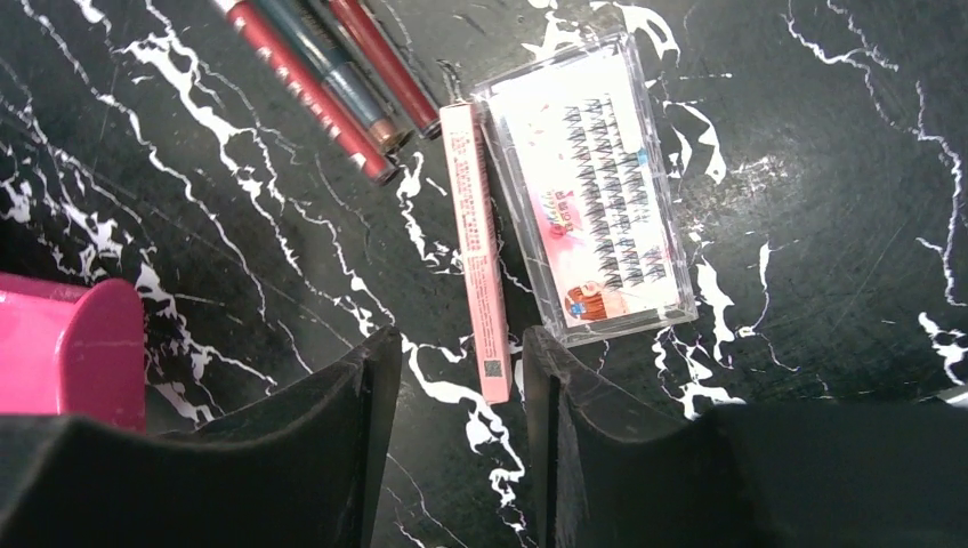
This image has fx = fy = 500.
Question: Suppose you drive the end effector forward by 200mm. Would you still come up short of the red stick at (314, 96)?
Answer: nope

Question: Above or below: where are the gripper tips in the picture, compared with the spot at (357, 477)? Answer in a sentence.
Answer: In the picture, the gripper tips are above the spot at (357, 477).

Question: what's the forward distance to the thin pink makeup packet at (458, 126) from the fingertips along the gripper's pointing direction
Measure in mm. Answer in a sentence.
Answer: That'd be 90mm.

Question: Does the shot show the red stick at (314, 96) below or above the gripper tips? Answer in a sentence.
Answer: In the shot, the red stick at (314, 96) is above the gripper tips.

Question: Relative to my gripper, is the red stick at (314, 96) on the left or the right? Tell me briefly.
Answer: Should be left.

